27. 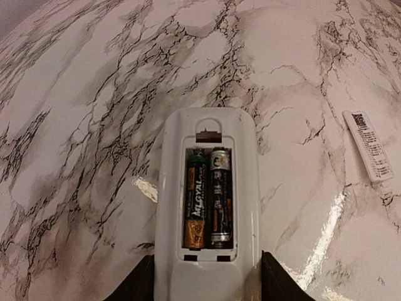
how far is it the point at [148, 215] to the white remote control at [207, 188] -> ~38 millimeters
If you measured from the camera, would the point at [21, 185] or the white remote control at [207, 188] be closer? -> the white remote control at [207, 188]
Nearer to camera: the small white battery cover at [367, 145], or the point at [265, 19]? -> the small white battery cover at [367, 145]
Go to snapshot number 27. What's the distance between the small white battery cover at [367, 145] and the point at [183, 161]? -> ~121 millimeters
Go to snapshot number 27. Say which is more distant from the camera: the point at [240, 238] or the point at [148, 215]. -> the point at [148, 215]
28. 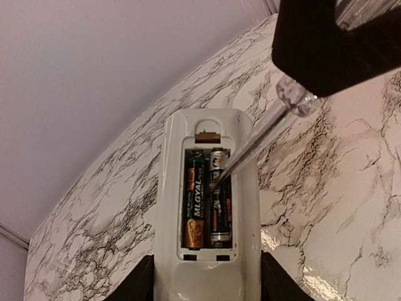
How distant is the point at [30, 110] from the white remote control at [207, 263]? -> ~581 millimeters
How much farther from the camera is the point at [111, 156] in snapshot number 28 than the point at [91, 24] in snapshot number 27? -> 280 millimeters
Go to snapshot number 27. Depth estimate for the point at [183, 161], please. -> ~99 millimeters
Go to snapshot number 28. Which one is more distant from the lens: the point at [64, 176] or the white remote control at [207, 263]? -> the point at [64, 176]
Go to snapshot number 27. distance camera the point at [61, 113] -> ~139 millimeters
